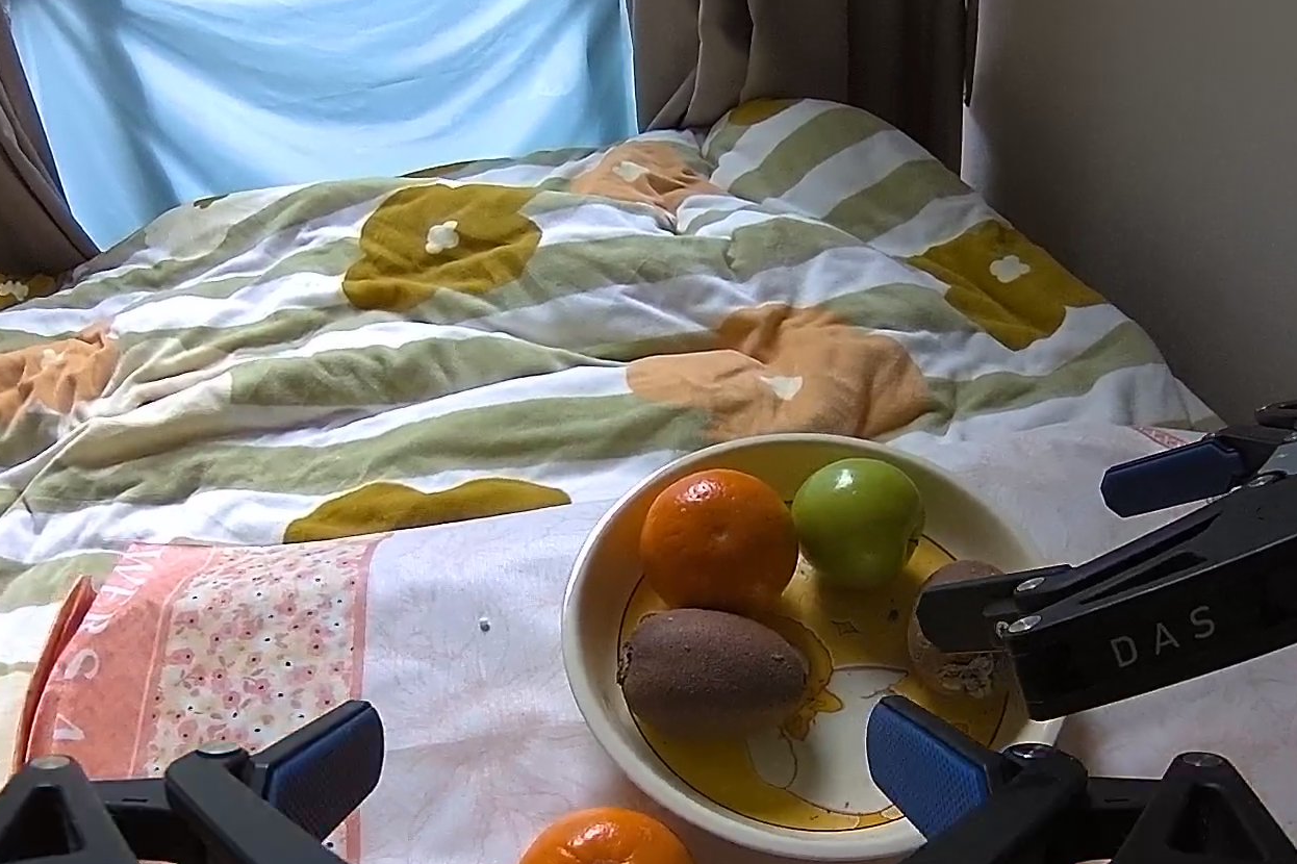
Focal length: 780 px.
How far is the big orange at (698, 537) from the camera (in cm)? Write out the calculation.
Physical size ≈ 6.2 cm
Endpoints: (641, 532), (798, 546)
Size in pixels = √((798 - 641)² + (546 - 532)²) = 158 px
Distance = focal length · physical size / size in pixels = 780 · 6.2 / 158 = 30.6 cm
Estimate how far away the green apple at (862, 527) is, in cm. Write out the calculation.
Physical size ≈ 5.4 cm
Endpoints: (843, 459), (879, 585)
Size in pixels = √((879 - 843)² + (585 - 459)²) = 131 px
Distance = focal length · physical size / size in pixels = 780 · 5.4 / 131 = 32.2 cm
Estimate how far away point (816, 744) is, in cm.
27.9
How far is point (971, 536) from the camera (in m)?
0.323
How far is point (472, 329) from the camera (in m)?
0.812
